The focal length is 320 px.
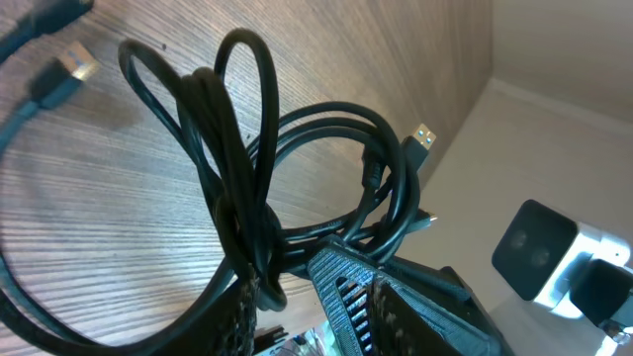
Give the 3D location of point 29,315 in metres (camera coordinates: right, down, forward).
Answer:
(-0.200, 0.095, 0.221)

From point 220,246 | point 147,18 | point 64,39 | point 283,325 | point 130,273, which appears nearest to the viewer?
point 64,39

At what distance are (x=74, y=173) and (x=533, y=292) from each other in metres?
0.262

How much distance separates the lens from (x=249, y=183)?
114 millimetres

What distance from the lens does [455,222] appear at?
833 millimetres

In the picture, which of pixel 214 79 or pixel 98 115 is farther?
pixel 98 115

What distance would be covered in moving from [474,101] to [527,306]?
79.1 centimetres

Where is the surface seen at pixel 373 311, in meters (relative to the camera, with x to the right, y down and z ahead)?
(0.016, 0.037, 0.089)

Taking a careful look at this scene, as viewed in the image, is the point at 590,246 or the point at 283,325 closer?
the point at 590,246

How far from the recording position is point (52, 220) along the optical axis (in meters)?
0.206

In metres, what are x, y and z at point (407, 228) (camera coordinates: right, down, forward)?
(0.042, 0.023, 0.147)

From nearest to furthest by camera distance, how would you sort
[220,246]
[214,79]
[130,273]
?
[214,79] < [130,273] < [220,246]

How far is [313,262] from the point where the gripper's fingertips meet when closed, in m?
0.045

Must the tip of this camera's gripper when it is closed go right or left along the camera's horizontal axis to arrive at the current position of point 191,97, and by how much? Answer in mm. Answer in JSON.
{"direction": "left", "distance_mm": 44}

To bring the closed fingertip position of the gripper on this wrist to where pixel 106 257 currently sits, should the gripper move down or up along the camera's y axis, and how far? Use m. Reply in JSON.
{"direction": "down", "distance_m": 0.028}

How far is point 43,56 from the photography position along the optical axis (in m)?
0.163

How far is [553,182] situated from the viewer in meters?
0.748

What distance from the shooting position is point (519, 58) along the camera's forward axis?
0.706 metres

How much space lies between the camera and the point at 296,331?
0.688 m

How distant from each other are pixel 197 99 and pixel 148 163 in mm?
150

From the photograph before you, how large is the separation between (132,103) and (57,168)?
2.30 inches

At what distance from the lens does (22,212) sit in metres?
0.191

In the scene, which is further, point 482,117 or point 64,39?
point 482,117

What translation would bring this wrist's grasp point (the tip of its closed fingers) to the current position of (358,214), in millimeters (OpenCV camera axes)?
(20, -18, 52)

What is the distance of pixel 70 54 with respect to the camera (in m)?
0.171

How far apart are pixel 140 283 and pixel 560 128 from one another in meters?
0.910

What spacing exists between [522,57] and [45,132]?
829 mm
